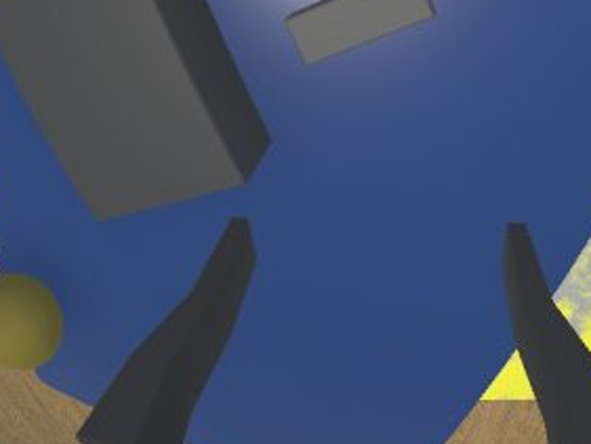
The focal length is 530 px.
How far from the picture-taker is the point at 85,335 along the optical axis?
1.264 ft

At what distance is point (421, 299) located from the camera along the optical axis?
0.27 metres

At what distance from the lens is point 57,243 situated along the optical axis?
324 millimetres

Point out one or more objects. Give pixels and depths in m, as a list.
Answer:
- box (129, 68): 0.187 m
- block (360, 13): 0.177 m
- ball (17, 320): 0.312 m

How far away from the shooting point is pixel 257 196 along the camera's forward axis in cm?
25.5

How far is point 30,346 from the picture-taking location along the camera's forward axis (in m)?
0.32

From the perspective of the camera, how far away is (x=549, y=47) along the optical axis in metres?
0.17

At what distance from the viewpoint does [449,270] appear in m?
0.26
